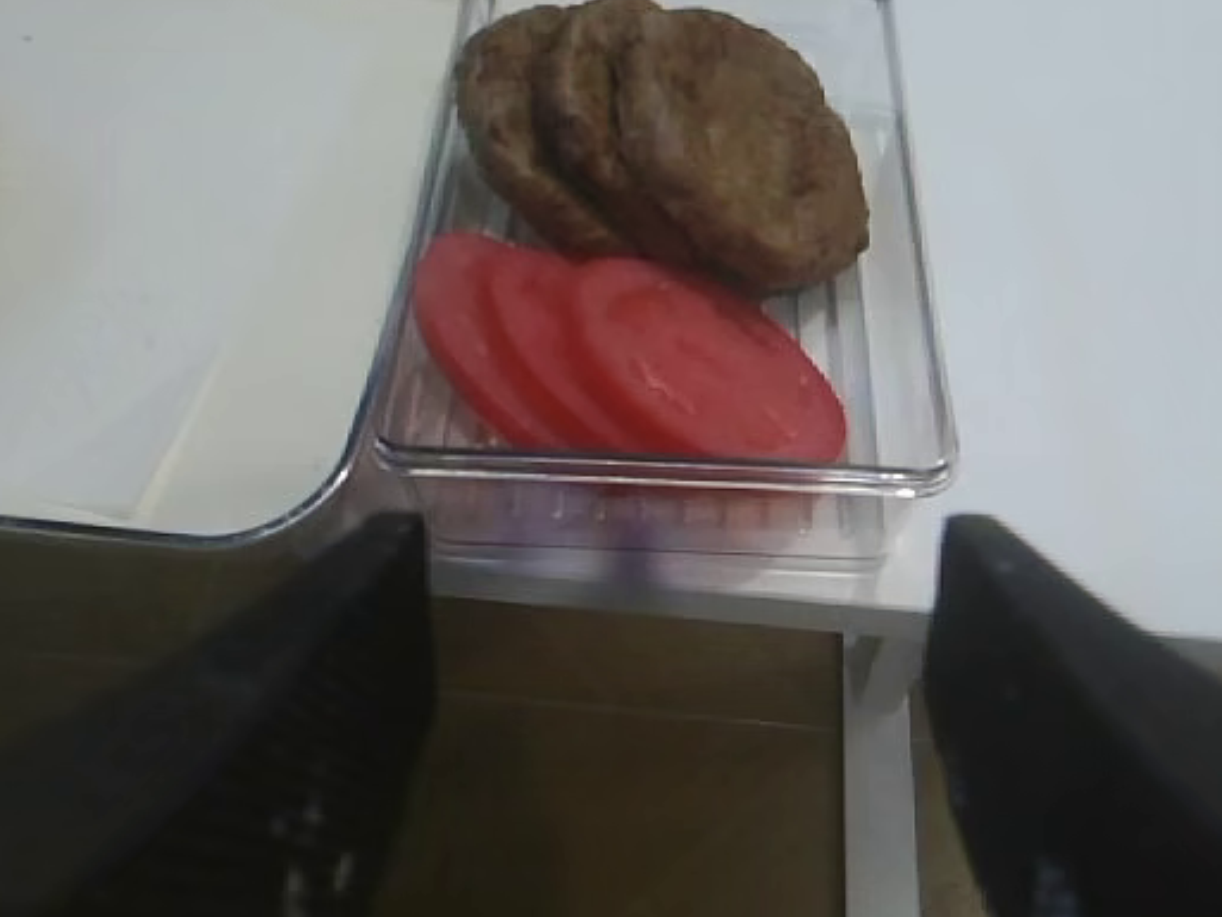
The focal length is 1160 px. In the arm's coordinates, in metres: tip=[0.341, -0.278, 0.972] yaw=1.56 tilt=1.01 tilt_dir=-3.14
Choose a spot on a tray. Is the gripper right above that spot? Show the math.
Tray: pixel (198, 72)
Where the gripper would land: (693, 913)
Gap right in the image: about -0.167 m
Gap up in the image: about 0.259 m
Image right, in the arm's axes = (cos(yaw), sin(yaw)) = (cos(1.56), sin(1.56)) = (0.011, 1.000)
Image up, in the arm's axes = (-sin(yaw), cos(yaw)) = (-1.000, 0.011)
Move = gap right * image right + gap up * image up = -0.167 * (0.011, 1.000) + 0.259 * (-1.000, 0.011) = (-0.261, -0.164) m
Goal = tip + move = (0.341, -0.278) + (-0.261, -0.164) = (0.080, -0.442) m
Length of the move = sqrt((-0.261)^2 + (-0.164)^2) = 0.308 m
Lined up (within 0.02 m)? 0.308 >= 0.02, so no
